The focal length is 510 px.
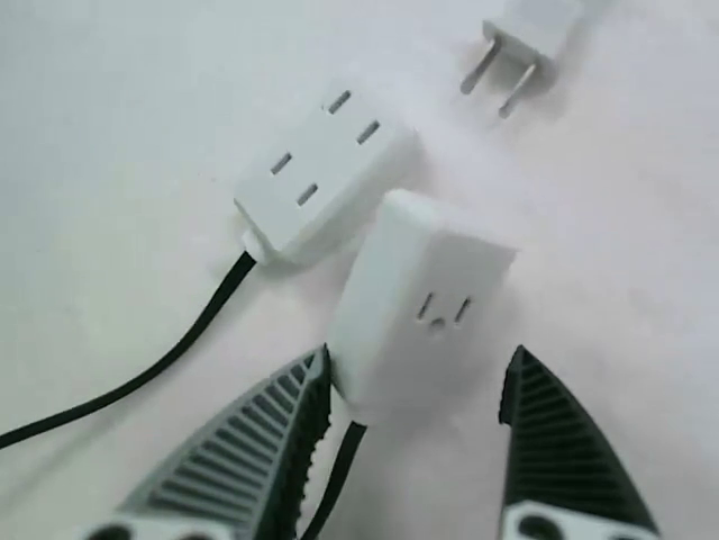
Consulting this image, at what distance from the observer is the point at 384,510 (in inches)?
5.57

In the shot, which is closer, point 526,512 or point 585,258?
point 526,512

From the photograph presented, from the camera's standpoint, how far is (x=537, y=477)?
90mm

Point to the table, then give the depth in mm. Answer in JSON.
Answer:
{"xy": [112, 111], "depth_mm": 177}

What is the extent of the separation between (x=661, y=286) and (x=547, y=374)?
0.123 ft

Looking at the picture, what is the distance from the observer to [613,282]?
5.00 inches

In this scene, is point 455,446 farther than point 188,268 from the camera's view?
No

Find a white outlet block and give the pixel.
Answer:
[420,281]

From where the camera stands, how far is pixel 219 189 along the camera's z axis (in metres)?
0.163

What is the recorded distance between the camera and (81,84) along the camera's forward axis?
18.1 cm

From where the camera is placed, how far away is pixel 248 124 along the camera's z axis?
16.1cm

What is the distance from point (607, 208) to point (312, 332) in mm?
85

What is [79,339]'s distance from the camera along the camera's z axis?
0.565ft

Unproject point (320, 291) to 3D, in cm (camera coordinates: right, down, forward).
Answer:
(-0.8, 0.8, 15.0)

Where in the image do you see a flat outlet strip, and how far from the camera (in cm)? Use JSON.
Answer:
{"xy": [320, 174], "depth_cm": 13.5}

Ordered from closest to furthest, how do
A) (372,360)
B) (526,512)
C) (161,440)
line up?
1. (526,512)
2. (372,360)
3. (161,440)

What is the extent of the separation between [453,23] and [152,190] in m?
0.107

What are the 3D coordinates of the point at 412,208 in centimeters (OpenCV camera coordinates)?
(1.4, -1.2, 10.6)

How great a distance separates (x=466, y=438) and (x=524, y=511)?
5.7 cm

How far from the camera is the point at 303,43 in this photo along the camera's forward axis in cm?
15.7
